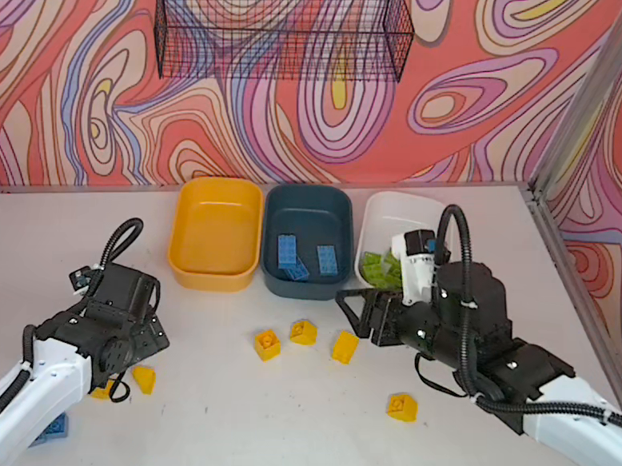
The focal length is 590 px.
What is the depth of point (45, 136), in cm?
118.8
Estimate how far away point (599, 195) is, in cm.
109.8
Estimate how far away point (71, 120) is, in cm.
116.8
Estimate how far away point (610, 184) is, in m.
1.062
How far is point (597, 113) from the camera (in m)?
1.111
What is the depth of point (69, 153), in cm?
122.2
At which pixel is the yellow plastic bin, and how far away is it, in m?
(214, 246), 1.129 m
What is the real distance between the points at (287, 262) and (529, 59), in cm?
57.7
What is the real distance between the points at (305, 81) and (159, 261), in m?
0.437
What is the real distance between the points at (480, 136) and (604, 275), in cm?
35.2
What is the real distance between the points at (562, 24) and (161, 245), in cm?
81.5
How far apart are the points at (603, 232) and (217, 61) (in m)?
0.775
